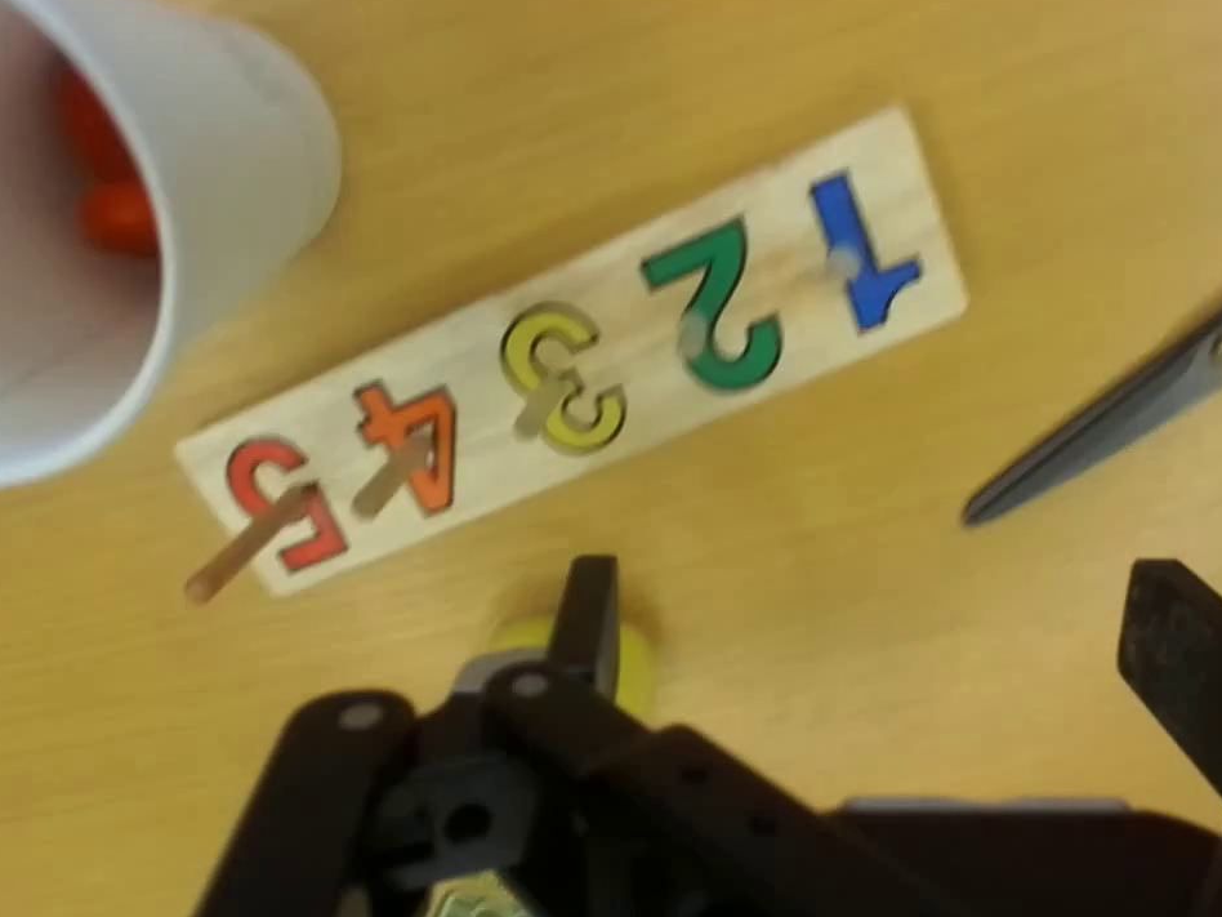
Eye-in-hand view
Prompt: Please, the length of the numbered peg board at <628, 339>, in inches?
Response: About 8.6 inches, I think.

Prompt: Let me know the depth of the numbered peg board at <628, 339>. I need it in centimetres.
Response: Estimated at 24.9 centimetres.

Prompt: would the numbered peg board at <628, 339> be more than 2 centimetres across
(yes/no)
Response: Yes.

